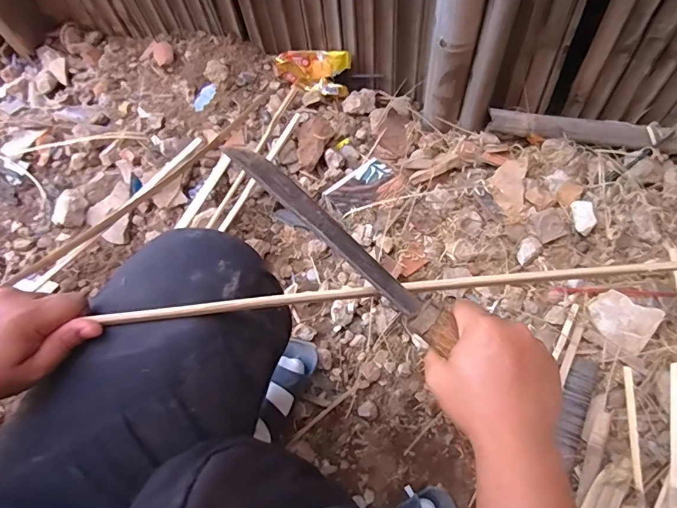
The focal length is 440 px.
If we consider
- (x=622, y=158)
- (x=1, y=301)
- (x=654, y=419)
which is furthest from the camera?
(x=622, y=158)

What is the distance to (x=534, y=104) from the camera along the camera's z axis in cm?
82.3

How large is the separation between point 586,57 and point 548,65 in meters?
0.06

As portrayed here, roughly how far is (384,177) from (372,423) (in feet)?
1.49

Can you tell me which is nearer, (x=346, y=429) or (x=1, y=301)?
(x=1, y=301)

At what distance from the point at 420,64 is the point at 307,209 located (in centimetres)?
61.9

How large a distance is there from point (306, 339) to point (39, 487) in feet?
1.51

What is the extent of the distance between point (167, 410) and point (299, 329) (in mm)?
414

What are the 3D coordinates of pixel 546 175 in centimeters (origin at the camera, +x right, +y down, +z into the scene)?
(40.4, -15.0, 81.5)

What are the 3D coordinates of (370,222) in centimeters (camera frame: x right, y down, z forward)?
(6.5, -6.0, 85.0)

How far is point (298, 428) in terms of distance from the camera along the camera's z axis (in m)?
0.73

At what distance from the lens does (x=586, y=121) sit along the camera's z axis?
817 millimetres

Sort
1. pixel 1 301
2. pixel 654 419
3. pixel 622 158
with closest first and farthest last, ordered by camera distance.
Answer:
pixel 1 301 < pixel 654 419 < pixel 622 158

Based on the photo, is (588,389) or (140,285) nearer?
(140,285)

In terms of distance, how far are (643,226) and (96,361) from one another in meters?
0.87

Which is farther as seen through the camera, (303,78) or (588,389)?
(303,78)

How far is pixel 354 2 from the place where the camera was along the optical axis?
79.8 cm

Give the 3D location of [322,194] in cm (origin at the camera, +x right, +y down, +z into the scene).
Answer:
(-2.7, -11.7, 86.4)

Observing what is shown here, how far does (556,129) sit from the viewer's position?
2.641 feet

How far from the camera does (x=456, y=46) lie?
2.388 ft

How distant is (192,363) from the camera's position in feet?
1.28

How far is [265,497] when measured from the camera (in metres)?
0.35

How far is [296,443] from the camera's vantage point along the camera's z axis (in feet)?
2.37
